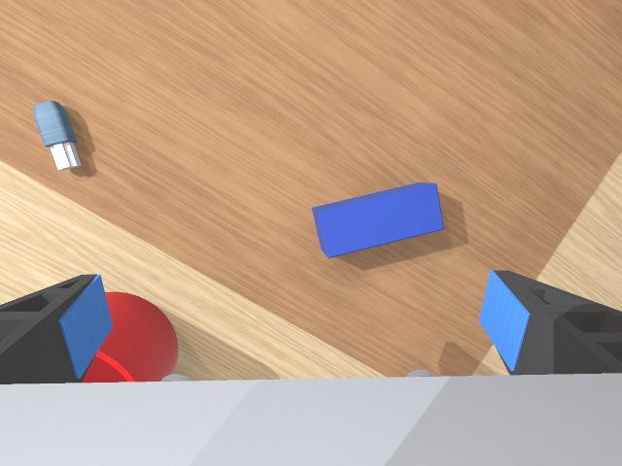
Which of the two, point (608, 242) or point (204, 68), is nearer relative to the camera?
point (204, 68)

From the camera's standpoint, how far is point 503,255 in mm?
316

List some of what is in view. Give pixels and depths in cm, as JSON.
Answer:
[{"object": "plug", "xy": [56, 133], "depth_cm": 25.1}, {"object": "block", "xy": [378, 218], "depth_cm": 26.5}]

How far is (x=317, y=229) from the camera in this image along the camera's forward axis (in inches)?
11.36

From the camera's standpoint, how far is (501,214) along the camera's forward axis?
31.1 cm

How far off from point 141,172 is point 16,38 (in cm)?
10.7

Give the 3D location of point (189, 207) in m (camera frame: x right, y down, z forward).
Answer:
(-0.083, -0.017, 0.281)

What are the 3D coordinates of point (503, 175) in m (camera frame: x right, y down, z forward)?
(0.143, -0.043, 0.307)

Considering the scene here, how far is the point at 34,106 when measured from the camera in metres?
0.25

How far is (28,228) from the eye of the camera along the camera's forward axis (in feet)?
0.89

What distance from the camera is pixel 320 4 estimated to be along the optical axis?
273 millimetres

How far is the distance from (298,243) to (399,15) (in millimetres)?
170

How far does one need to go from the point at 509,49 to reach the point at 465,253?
0.489ft

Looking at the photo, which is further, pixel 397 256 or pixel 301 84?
pixel 397 256

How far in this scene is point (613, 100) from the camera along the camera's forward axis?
310 millimetres

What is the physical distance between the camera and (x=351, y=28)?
278 mm

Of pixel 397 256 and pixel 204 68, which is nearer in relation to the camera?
pixel 204 68

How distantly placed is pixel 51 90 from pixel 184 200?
0.343 ft
